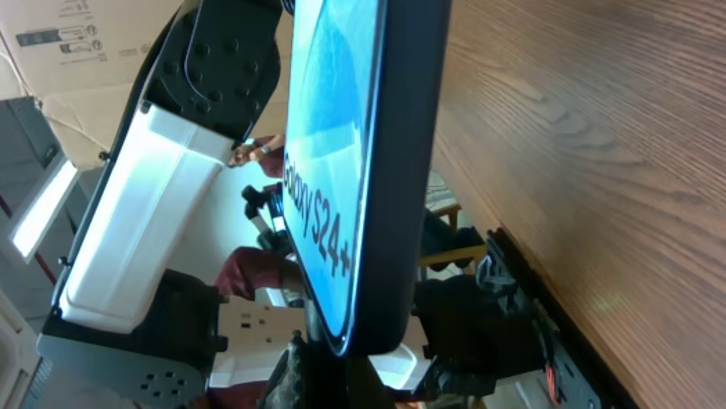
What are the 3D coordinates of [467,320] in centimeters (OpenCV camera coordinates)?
(10.9, 12.2, 47.8)

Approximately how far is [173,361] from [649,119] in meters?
0.375

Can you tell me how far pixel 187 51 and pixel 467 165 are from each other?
1.729 feet

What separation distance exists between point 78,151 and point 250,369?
2.317ft

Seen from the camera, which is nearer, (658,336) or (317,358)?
(317,358)

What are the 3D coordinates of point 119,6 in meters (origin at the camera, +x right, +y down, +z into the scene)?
(-0.419, -0.341, 0.748)

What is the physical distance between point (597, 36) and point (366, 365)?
1.185 feet

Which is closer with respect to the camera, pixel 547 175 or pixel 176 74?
pixel 176 74

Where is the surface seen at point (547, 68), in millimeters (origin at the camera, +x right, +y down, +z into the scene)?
(172, -127, 427)

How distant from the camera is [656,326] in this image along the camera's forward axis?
1.157ft

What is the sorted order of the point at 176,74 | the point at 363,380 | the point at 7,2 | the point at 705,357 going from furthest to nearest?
the point at 7,2 > the point at 705,357 > the point at 176,74 > the point at 363,380

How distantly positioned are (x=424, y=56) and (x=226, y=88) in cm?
19.2

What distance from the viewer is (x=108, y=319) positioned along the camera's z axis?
297 mm

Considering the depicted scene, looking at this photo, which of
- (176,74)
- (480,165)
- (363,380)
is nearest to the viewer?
(363,380)

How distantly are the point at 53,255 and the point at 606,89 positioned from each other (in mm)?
4568

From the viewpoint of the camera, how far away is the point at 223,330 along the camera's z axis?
358 mm

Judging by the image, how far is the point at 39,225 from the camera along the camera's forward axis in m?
2.884

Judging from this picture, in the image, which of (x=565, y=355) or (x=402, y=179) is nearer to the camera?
(x=402, y=179)

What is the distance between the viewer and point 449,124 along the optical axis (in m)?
0.724

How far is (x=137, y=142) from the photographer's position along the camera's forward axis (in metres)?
0.238

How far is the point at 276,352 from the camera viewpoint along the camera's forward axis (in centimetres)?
36.9

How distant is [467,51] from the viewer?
601 millimetres

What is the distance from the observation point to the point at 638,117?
1.079 feet
